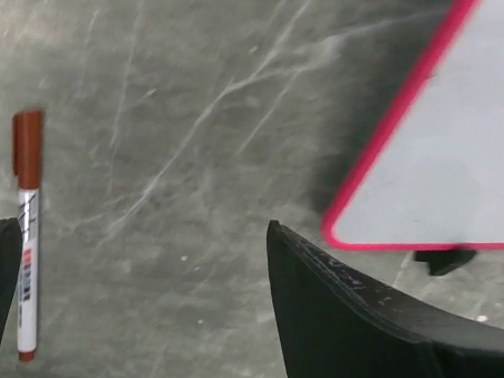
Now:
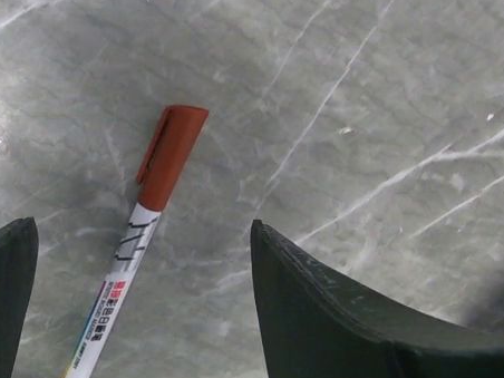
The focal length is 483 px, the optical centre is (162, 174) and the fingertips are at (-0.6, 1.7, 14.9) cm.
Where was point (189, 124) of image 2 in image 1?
[31, 124]
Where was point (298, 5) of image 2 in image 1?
[77, 20]
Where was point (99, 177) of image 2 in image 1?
out of view
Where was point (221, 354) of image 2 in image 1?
[133, 287]
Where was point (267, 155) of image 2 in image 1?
[100, 128]
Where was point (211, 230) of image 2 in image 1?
[84, 194]
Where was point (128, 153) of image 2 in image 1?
[1, 157]
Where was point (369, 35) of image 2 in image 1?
[136, 23]
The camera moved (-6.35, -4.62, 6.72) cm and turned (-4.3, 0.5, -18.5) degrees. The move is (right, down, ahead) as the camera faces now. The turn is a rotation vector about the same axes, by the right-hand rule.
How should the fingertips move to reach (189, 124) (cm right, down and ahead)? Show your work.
Same point in image 1: (31, 124)
Lens distortion: small
Without the rotation = (31, 124) rotated by (4.3, -0.5, 18.5) degrees = (54, 47)
Disparity in x = 54 − 189 = -135 px
Pixels from centre = 54 − 162 = -108 px
Depth = (focal length × move right − pixels from centre × move ahead) ÷ disparity = (483 × (-6.35) − (-108) × 6.72) ÷ (-135) = (-3067.05 − (-725.76)) ÷ (-135) = -2341.29 ÷ (-135) = 17.3 cm
Right of the camera = (x − centre x) × depth ÷ focal length = (189 − 162) × 17.3 ÷ 483 = 1.0 cm
Down from the camera = (y − centre y) × depth ÷ focal length = (124 − 174) × 17.3 ÷ 483 = -1.8 cm
Offset = (right, down, depth) − fingertips = (1.0, -1.8, 17.3) − (-0.6, 1.7, 14.9) = (1.6, -3.5, 2.4) cm
Between the fingers? no
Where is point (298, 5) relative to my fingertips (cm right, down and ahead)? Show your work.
Same point in image 1: (77, 20)
Lens distortion: small
Without the rotation = (77, 20) rotated by (4.3, -0.5, 18.5) degrees = (131, -41)
Disparity in x = 131 − 298 = -167 px
Pixels from centre = 131 − 162 = -31 px
Depth = (focal length × move right − pixels from centre × move ahead) ÷ disparity = (483 × (-6.35) − (-31) × 6.72) ÷ (-167) = (-3067.05 − (-208.32)) ÷ (-167) = -2858.73 ÷ (-167) = 17.1 cm
Right of the camera = (x − centre x) × depth ÷ focal length = (298 − 162) × 17.1 ÷ 483 = 4.8 cm
Down from the camera = (y − centre y) × depth ÷ focal length = (5 − 174) × 17.1 ÷ 483 = -6.0 cm
Offset = (right, down, depth) − fingertips = (4.8, -6.0, 17.1) − (-0.6, 1.7, 14.9) = (5.4, -7.7, 2.2) cm
Between the fingers? no
